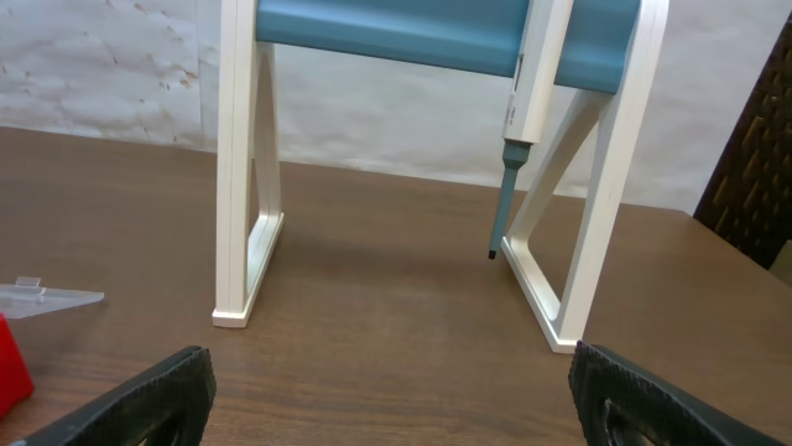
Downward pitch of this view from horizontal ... 30°
